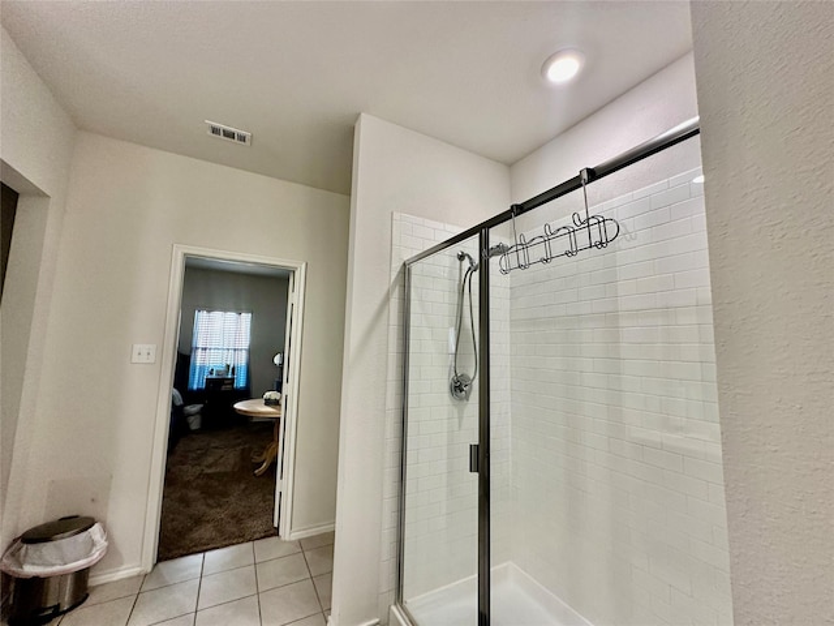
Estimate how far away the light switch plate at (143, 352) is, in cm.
213.3
